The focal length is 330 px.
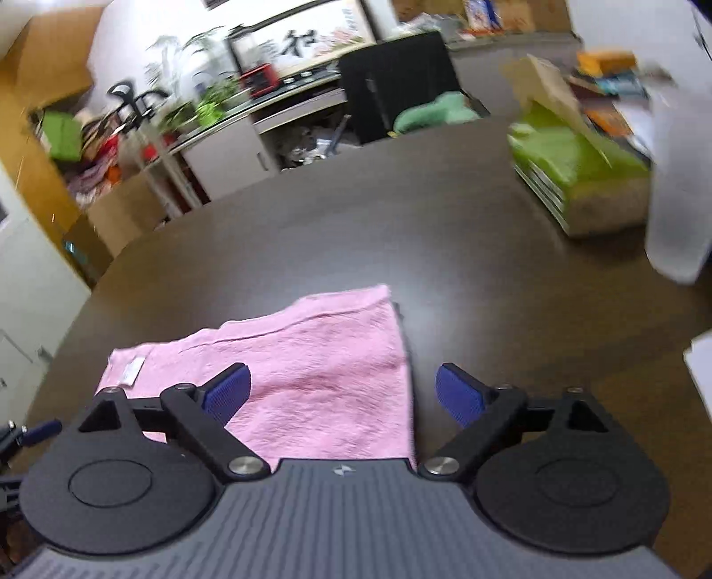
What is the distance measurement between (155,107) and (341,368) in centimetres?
159.2

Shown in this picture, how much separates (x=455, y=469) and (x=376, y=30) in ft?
6.837

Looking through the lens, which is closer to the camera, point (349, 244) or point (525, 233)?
point (525, 233)

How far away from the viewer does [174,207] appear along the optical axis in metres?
1.583

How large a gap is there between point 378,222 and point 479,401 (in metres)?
0.270

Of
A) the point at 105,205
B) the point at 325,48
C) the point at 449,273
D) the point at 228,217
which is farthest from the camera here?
the point at 325,48

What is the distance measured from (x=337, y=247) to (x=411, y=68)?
3.564ft

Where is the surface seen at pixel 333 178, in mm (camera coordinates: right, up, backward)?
(-19, 166, -467)

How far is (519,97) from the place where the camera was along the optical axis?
267mm

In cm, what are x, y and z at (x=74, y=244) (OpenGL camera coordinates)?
(-140.5, 24.4, -126.6)

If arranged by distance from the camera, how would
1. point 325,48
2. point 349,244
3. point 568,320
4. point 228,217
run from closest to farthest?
point 568,320
point 349,244
point 228,217
point 325,48

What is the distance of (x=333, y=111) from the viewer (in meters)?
1.520

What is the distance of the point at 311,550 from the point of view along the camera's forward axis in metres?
0.038

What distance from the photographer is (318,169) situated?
52.0cm

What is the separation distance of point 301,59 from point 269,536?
208.6 centimetres

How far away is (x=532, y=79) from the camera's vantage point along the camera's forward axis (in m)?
0.225

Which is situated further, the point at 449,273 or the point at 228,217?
the point at 228,217

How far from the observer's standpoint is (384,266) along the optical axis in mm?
291

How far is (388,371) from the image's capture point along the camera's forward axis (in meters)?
0.209

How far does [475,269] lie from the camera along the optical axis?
0.250 m

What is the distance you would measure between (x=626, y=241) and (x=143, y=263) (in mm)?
700

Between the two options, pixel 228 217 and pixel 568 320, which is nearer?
pixel 568 320

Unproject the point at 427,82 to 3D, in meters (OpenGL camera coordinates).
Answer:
(0.304, 0.792, -1.046)
